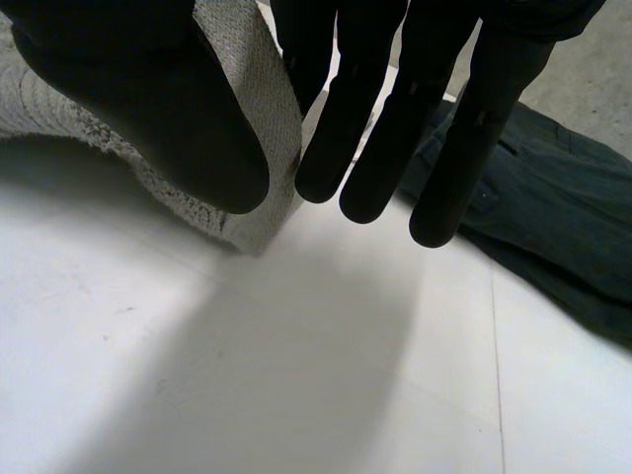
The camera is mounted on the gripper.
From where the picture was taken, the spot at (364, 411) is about 15.4 centimeters away.
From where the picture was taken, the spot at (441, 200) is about 12.0 centimeters away.
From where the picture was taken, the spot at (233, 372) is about 14.4 centimeters away.
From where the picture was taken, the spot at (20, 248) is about 14.5 centimeters away.
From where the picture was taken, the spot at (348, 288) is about 19.3 centimeters away.
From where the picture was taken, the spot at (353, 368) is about 16.4 centimeters away.
